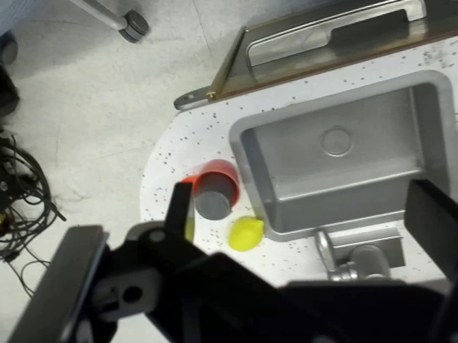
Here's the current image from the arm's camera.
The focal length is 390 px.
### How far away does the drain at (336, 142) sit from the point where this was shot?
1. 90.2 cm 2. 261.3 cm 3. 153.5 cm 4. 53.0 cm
4

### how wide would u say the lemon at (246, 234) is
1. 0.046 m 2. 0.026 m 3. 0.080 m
1

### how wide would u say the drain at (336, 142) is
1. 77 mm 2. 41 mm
2

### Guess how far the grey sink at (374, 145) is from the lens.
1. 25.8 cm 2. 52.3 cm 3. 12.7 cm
2

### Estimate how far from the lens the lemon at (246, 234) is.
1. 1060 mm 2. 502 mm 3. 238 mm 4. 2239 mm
2

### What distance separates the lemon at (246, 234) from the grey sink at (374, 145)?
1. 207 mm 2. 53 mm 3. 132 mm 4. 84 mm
1

